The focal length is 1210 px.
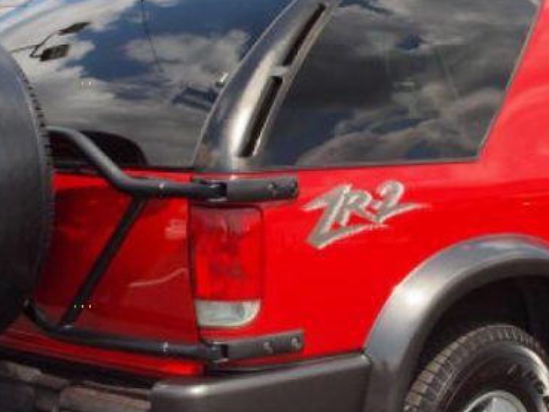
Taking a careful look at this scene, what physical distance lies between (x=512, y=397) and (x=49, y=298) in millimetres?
1448

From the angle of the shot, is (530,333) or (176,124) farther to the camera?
(530,333)

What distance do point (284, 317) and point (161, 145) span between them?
0.58 m

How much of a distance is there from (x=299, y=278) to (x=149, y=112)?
2.11 feet

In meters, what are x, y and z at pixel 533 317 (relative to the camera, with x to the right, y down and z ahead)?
(0.87, 0.38, 4.04)

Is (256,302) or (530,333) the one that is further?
(530,333)

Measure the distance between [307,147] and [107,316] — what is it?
711mm

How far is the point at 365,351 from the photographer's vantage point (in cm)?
335

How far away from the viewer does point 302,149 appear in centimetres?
328

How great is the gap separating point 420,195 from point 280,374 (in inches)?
27.9

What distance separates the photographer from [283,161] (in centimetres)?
322

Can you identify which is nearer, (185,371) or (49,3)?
(185,371)

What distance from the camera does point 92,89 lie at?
3.58 m

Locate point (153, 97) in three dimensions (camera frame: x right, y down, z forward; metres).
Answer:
(-0.33, -0.30, 3.43)

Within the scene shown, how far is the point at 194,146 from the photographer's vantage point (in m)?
3.23

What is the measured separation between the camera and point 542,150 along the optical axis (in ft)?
13.0

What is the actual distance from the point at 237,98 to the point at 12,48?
1153mm

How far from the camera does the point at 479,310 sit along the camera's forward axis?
385 cm

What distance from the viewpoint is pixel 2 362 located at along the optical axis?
3.58 meters

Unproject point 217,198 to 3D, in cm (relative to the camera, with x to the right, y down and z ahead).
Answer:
(-14, -2, 307)

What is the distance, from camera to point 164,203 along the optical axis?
126 inches
